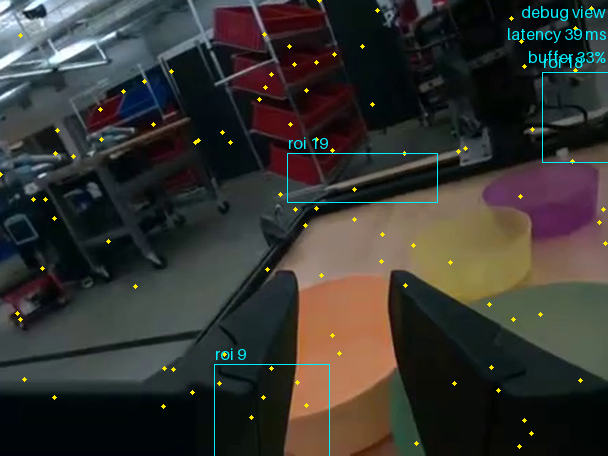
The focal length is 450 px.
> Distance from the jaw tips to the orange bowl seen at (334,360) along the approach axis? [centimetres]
23.7 centimeters
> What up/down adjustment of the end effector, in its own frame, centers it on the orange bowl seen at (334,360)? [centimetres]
Down 20.8 centimeters
